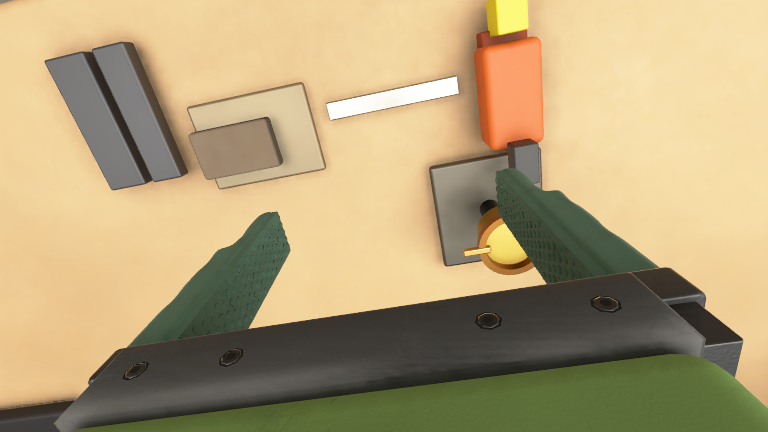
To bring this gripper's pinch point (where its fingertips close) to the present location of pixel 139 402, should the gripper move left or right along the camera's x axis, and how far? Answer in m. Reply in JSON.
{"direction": "left", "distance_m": 0.046}

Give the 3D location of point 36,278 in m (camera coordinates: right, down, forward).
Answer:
(-0.534, 0.096, 0.554)

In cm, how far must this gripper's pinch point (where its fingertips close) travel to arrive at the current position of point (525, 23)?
28.2

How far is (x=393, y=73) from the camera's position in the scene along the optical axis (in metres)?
0.43

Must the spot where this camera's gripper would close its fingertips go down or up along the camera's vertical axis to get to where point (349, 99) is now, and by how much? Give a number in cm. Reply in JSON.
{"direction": "up", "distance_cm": 13.8}

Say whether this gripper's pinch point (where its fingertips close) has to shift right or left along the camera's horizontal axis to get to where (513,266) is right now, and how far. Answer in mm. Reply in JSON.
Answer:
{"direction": "right", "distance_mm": 140}

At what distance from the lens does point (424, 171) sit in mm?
472

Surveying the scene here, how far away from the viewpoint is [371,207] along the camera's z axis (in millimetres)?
494

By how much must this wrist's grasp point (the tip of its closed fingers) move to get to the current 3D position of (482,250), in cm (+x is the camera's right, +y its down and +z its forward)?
(10.2, 3.8, 19.5)

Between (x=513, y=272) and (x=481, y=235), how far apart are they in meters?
0.06

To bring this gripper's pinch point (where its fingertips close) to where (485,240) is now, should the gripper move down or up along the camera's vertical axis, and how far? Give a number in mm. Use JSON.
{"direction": "down", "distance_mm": 27}

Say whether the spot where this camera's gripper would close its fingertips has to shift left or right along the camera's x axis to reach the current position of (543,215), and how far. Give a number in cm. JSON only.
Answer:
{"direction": "right", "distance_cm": 5.3}

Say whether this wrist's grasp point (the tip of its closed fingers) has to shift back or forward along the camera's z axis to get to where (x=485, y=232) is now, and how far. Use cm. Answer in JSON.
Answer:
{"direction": "forward", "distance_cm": 18.8}

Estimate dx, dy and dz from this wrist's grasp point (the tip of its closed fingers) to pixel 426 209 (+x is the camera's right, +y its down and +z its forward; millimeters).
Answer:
(56, -7, 307)

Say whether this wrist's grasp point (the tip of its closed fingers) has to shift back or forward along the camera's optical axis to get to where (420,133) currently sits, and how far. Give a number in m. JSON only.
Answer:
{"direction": "forward", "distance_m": 0.267}

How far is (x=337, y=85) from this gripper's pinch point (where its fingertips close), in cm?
29.7

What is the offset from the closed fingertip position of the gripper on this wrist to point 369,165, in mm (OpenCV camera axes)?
(-21, -64, 285)

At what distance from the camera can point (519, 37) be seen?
1.256ft
